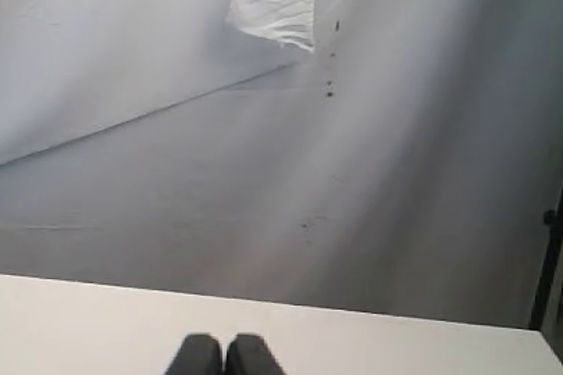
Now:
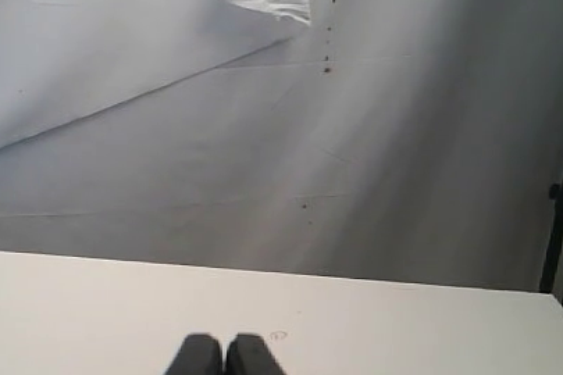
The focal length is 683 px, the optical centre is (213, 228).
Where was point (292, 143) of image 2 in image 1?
[293, 164]
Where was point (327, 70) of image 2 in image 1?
[329, 94]
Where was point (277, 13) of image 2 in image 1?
[281, 40]
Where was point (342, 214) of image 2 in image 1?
[341, 234]
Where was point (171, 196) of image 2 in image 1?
[173, 213]
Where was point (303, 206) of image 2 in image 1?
[303, 225]
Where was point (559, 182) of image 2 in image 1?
[554, 208]
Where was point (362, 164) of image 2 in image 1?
[361, 186]
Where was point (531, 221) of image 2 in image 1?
[526, 246]
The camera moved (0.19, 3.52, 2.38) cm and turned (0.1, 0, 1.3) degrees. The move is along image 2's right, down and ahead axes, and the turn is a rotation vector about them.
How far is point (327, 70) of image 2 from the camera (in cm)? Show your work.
Same point in image 1: (329, 94)
Lens distortion: small
With the camera's turn undone = (329, 94) rotated by (-0.1, 0, -1.3) degrees = (326, 93)
Shift in y = 93 - 70 = 23 px
Pixels from centre = 93 - 228 = -135 px
Depth = (focal length × move down - pixels from centre × move ahead) / shift = (683 × 3.52 - (-135) × 2.38) / 23 = (2404.16 - (-321.3)) / 23 = 2725.46 / 23 = 118.5 cm
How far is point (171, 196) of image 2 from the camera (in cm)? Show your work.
Same point in image 1: (173, 213)
Lens distortion: small
With the camera's turn undone = (173, 213) rotated by (-0.1, 0, -1.3) degrees = (173, 215)
Shift in y = 215 - 196 = 19 px
Pixels from centre = 215 - 228 = -13 px
Depth = (focal length × move down - pixels from centre × move ahead) / shift = (683 × 3.52 - (-13) × 2.38) / 19 = (2404.16 - (-30.94)) / 19 = 2435.1 / 19 = 128.2 cm
